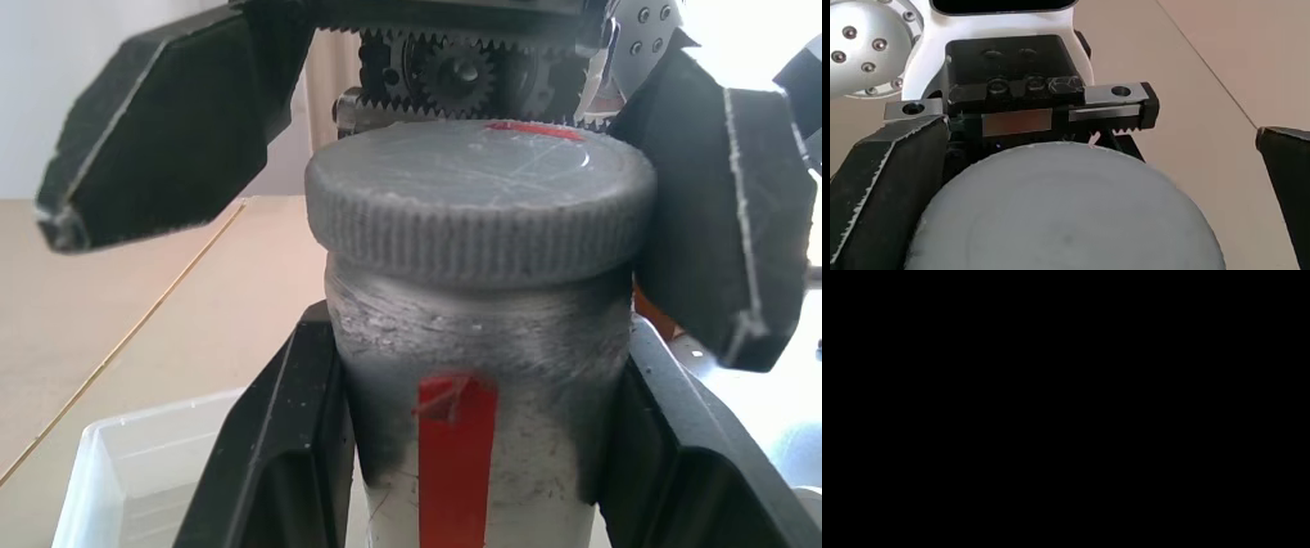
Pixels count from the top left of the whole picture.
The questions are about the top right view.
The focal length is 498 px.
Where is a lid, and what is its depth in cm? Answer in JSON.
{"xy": [1065, 258], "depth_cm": 7.2}
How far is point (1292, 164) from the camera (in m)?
0.090
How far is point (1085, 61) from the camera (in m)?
0.163
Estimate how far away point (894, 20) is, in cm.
20.3
